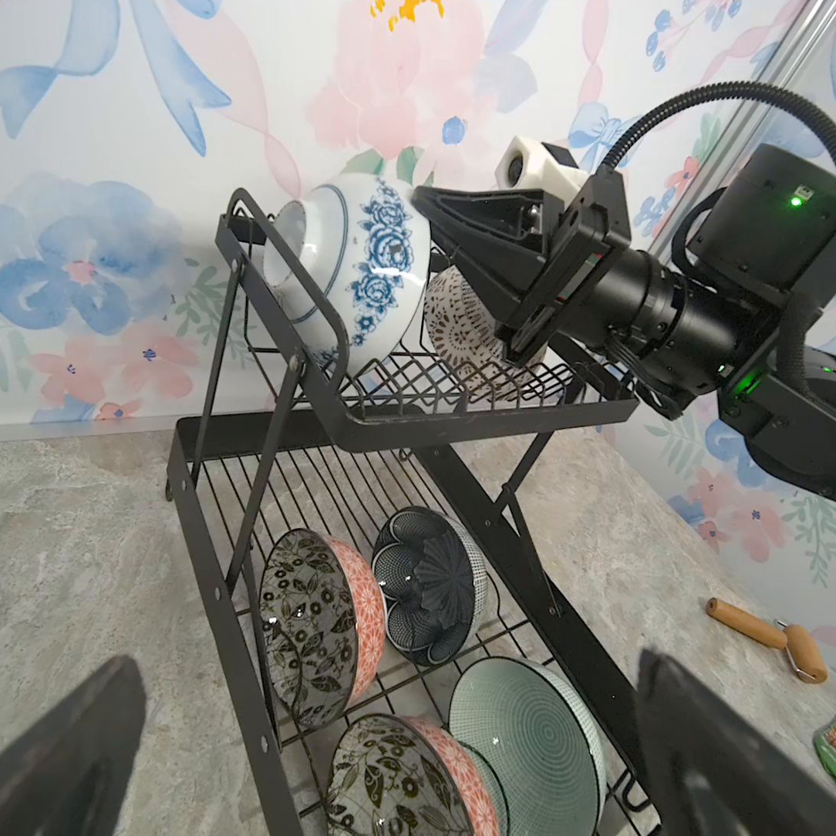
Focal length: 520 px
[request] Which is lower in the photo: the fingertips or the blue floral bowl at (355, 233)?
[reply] the fingertips
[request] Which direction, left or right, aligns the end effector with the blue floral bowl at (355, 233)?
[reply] left
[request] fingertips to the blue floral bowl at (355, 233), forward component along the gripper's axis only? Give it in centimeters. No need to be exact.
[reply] 21 centimeters
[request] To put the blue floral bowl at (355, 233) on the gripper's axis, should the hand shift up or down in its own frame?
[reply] up
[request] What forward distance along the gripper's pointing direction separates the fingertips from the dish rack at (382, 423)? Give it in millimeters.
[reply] 142 millimeters
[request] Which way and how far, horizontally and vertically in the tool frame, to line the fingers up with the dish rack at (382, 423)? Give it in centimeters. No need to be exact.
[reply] left 1 centimeter, then down 4 centimeters
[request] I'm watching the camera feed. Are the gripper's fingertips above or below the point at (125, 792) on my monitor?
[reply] above
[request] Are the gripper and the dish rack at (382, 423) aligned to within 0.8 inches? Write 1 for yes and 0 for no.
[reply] 0
